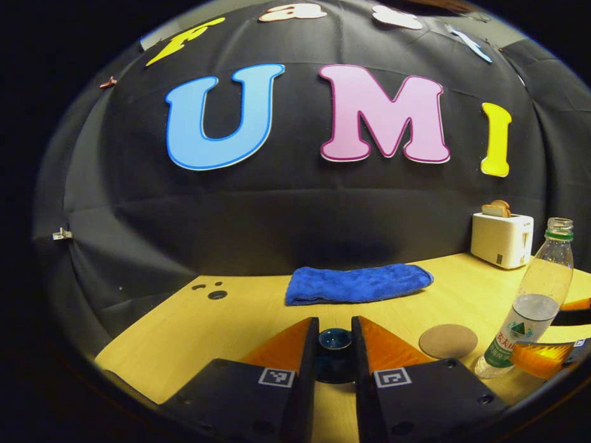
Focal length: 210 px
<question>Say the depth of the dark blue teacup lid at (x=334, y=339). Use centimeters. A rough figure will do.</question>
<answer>Its depth is about 11 centimeters.</answer>
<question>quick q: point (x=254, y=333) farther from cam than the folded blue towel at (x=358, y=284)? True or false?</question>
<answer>False.</answer>
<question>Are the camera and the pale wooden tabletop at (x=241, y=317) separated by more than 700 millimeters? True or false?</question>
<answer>False.</answer>
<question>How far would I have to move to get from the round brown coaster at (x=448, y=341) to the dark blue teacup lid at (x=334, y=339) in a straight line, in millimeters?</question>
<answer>Looks like 227 millimeters.</answer>
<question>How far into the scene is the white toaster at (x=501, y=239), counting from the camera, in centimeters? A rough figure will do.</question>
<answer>I'd say 34 centimeters.</answer>
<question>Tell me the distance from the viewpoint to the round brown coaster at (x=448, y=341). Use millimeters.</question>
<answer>It's 180 millimeters away.</answer>
